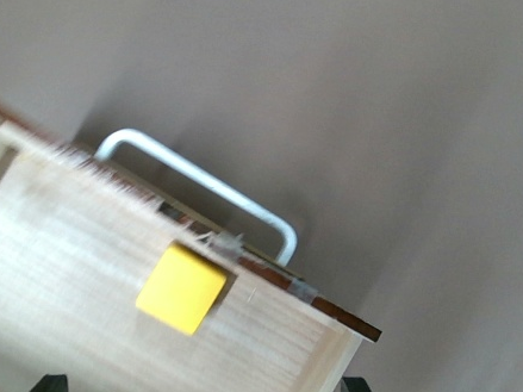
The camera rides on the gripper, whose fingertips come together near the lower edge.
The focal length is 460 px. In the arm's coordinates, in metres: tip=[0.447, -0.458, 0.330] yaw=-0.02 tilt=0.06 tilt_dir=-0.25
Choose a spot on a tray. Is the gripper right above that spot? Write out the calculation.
Tray: pixel (78, 280)
Spot straight below the gripper: (205, 273)
Gap right in the image ≈ -0.105 m
Gap up in the image ≈ -0.012 m
Image right, in the arm's axes = (cos(yaw), sin(yaw)) = (cos(-0.02), sin(-0.02)) = (1.000, -0.020)
Image up, in the arm's axes = (-sin(yaw), cos(yaw)) = (0.020, 1.000)
Move = gap right × image right + gap up × image up = -0.105 × (1.000, -0.020) + (-0.012) × (0.020, 1.000) = (-0.105, -0.010) m
Goal = tip + move = (0.447, -0.458) + (-0.105, -0.010) = (0.342, -0.468) m
Distance to move = √((-0.105)² + (-0.010)²) = 0.105 m
Lined up (within 0.02 m)? 0.105 ≥ 0.02, so no
